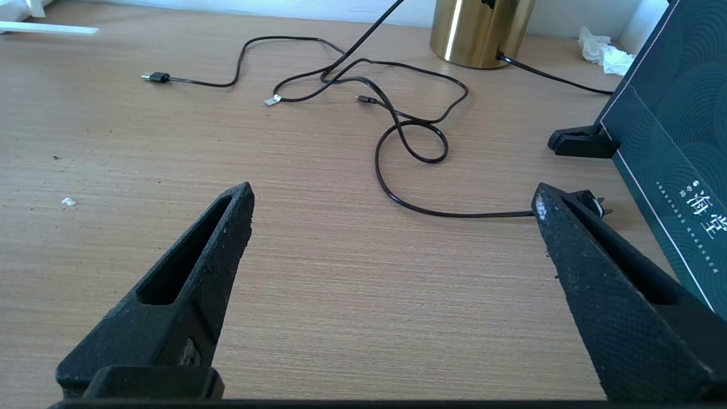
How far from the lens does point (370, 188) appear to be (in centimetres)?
33.5

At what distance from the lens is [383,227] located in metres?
0.307

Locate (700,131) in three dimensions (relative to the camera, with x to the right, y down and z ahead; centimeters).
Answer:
(25.9, -5.8, 28.0)

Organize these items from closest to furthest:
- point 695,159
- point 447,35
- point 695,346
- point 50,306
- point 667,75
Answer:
point 695,346 < point 50,306 < point 695,159 < point 667,75 < point 447,35

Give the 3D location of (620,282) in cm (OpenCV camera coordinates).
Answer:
(5.5, 1.6, 7.9)

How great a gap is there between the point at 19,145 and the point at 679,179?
0.590m

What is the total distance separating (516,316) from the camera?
0.859 feet

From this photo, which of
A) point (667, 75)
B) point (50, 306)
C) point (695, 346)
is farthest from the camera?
point (667, 75)

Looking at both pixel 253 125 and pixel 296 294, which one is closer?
pixel 296 294

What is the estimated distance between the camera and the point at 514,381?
232 millimetres

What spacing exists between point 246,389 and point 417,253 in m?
0.153

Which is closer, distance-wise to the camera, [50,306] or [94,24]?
[50,306]

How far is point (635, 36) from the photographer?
20.64 inches

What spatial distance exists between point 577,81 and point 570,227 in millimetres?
472

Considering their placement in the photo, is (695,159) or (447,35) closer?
(695,159)

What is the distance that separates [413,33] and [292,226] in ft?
1.261

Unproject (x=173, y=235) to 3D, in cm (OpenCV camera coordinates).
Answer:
(-15.1, 2.3, 28.7)

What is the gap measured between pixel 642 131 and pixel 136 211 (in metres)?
0.461

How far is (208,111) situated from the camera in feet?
1.294

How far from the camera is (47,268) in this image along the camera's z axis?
0.263 metres

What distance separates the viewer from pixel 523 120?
415mm

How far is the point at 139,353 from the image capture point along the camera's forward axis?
0.204 feet

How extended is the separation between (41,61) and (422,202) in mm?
489
